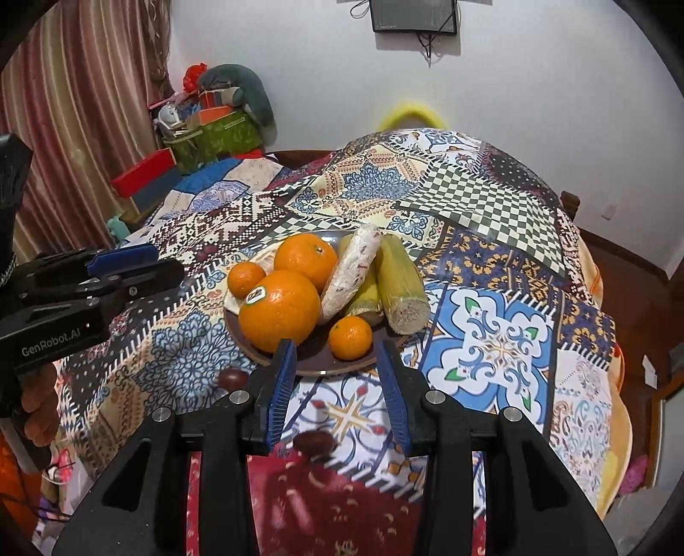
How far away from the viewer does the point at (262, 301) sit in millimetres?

177 millimeters

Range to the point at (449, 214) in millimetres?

329 millimeters

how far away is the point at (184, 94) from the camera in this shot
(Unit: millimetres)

1278 millimeters

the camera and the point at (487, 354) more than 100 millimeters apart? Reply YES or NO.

YES

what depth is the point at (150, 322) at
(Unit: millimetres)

239 millimeters

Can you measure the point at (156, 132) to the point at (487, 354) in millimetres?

2070 millimeters

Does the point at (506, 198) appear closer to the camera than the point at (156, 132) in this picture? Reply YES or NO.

YES

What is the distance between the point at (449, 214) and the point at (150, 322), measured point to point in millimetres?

396 millimeters

